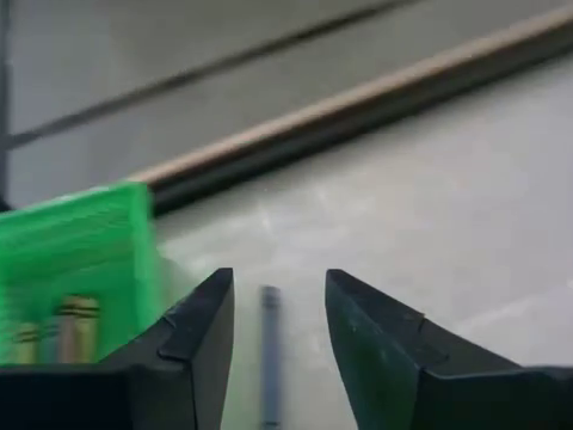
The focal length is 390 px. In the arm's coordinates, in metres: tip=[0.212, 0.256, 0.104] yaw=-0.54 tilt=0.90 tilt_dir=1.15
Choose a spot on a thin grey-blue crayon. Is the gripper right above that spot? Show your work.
Thin grey-blue crayon: pixel (270, 341)
Where the gripper would land: (297, 360)
Offset right in the image ≈ -0.014 m
Offset up in the image ≈ 0.011 m
Image right, in the arm's axes = (cos(yaw), sin(yaw)) = (cos(-0.54), sin(-0.54)) = (0.858, -0.514)
Image up, in the arm's axes = (-sin(yaw), cos(yaw)) = (0.514, 0.858)
Move = offset right × image right + offset up × image up = -0.014 × (0.858, -0.514) + 0.011 × (0.514, 0.858) = (-0.006, 0.017) m
Goal = tip + move = (0.212, 0.256) + (-0.006, 0.017) = (0.206, 0.273) m
Distance to move = √((-0.006)² + 0.017²) = 0.018 m
Lined up (within 0.02 m)? 0.018 < 0.02, so yes
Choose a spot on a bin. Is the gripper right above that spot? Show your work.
Bin: pixel (39, 287)
Where the gripper would land: (297, 360)
Offset right in the image ≈ -0.158 m
Offset up in the image ≈ 0.048 m
Image right, in the arm's axes = (cos(yaw), sin(yaw)) = (cos(-0.54), sin(-0.54)) = (0.858, -0.514)
Image up, in the arm's axes = (-sin(yaw), cos(yaw)) = (0.514, 0.858)
Move = offset right × image right + offset up × image up = -0.158 × (0.858, -0.514) + 0.048 × (0.514, 0.858) = (-0.111, 0.122) m
Goal = tip + move = (0.212, 0.256) + (-0.111, 0.122) = (0.101, 0.378) m
Distance to move = √((-0.111)² + 0.122²) = 0.165 m
Lined up (within 0.02 m)? 0.165 ≥ 0.02, so no
